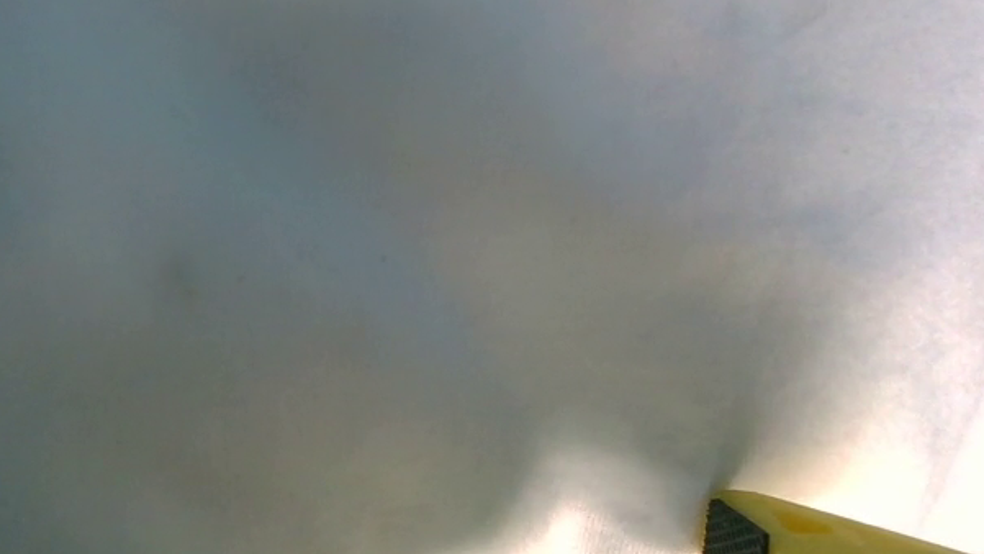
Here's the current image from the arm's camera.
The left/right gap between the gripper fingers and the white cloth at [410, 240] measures 0.9 cm to the left.
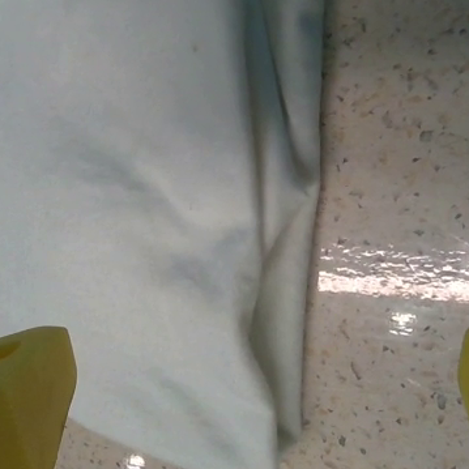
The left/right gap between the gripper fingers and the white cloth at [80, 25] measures 6.0 cm to the left.
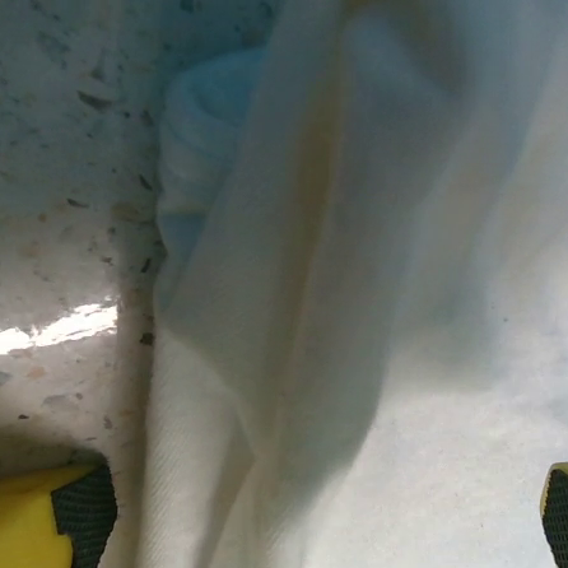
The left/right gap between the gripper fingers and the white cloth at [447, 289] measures 2.6 cm to the right.
